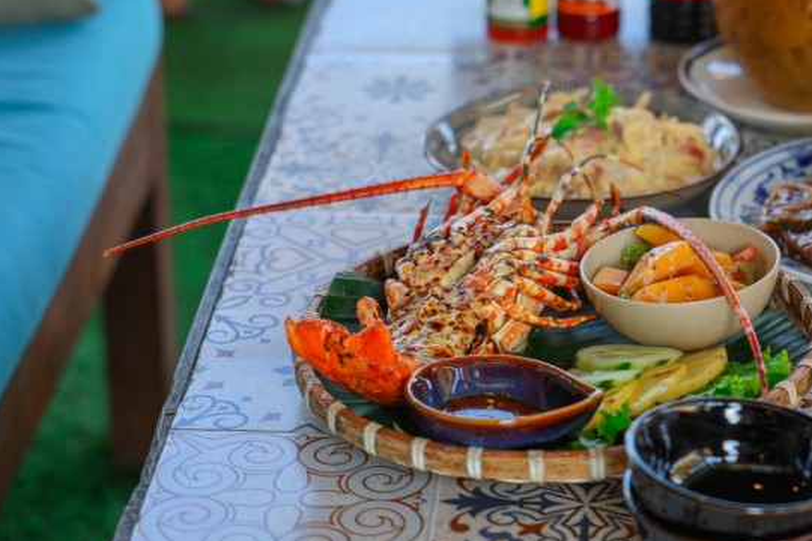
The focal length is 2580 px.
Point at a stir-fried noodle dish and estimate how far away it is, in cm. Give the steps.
Position in the image: (594, 136)
Edges: (462, 136), (718, 157)
Apparent span = sqrt((718 - 462)^2 + (157 - 136)^2) = 257 px
Real span ≈ 16.7 cm
Depth = focal length * real span / apparent span = 2580 * 16.7 / 257 = 167.6 cm
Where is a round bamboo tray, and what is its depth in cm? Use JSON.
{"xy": [543, 459], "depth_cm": 132.5}
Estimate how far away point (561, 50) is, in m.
1.933
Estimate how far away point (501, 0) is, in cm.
193.3
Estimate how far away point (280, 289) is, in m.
1.556
